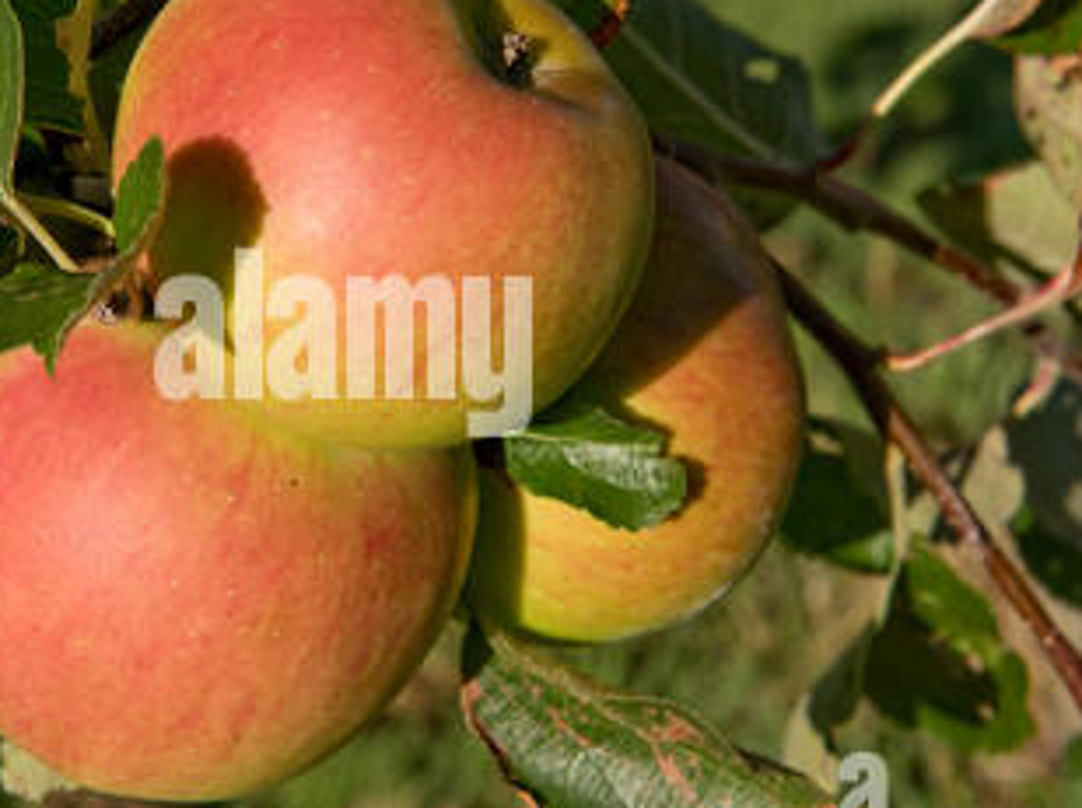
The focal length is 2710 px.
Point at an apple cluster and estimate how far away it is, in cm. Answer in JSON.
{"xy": [341, 501], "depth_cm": 36.8}
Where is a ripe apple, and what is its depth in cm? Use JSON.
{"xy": [166, 568], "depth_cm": 36.0}
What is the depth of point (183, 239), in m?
0.35
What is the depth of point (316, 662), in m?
0.37
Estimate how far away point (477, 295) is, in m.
0.34
